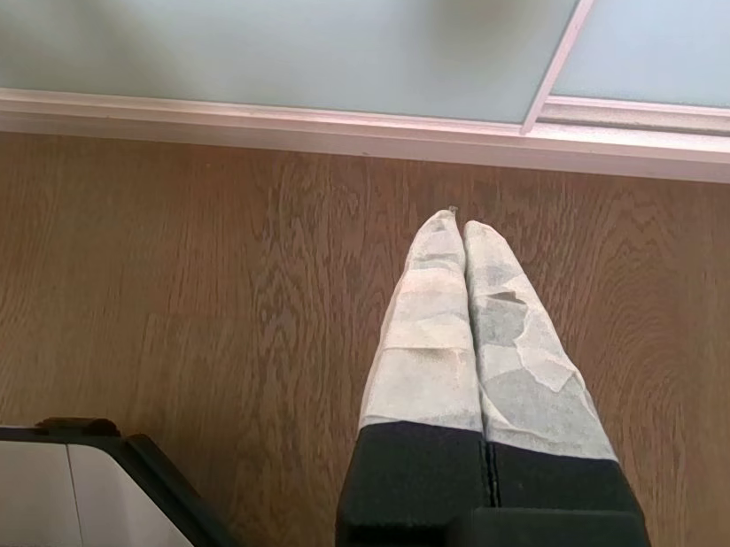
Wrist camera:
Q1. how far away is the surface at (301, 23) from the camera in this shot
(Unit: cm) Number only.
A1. 52.2

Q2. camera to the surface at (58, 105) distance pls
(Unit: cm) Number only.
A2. 72.1

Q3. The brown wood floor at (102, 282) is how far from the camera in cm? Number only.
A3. 74.0

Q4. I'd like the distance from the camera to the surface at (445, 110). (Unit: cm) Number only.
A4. 64.9

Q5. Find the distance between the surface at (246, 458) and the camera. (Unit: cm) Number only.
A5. 68.9

